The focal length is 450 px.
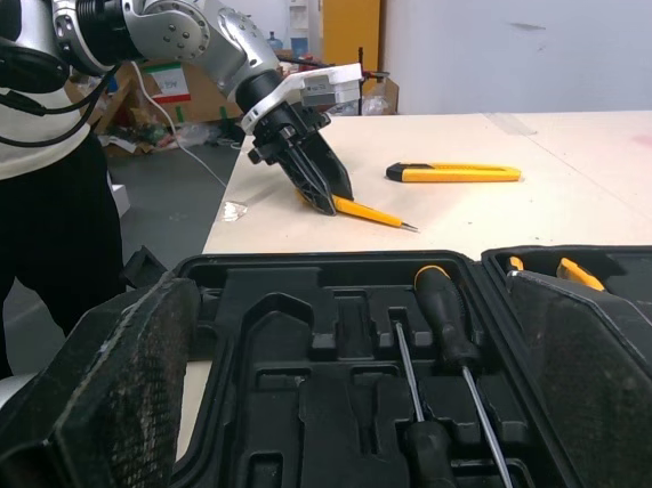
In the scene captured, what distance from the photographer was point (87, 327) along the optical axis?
69mm

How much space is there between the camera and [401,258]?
0.301 metres

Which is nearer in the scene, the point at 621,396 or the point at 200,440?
the point at 621,396

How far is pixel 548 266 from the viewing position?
0.300m

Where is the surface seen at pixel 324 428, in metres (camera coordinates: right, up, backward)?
(-0.001, -0.080, -0.194)

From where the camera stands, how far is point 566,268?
289 millimetres

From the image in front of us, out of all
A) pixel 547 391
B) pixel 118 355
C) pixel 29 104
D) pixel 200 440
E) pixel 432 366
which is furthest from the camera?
pixel 29 104

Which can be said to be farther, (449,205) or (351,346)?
(449,205)

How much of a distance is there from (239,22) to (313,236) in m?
0.194

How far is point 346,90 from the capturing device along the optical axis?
37.4cm

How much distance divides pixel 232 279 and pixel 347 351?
0.090 m

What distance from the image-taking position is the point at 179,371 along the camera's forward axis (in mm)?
86

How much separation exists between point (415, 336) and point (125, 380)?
7.83 inches

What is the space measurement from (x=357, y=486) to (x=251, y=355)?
9.5cm

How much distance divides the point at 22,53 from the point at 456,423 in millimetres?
375

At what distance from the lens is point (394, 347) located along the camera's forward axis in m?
0.242

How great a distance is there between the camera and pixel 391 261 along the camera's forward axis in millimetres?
299

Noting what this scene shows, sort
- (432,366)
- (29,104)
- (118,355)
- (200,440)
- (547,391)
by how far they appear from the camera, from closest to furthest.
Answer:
1. (118,355)
2. (547,391)
3. (200,440)
4. (432,366)
5. (29,104)

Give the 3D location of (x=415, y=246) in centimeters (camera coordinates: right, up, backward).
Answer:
(7.3, -0.2, -36.8)

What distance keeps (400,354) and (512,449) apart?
0.231 ft

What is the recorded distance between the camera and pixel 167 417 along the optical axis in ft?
0.255

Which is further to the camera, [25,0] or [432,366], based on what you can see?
[25,0]

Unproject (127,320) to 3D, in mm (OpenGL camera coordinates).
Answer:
(-31, -12, -70)
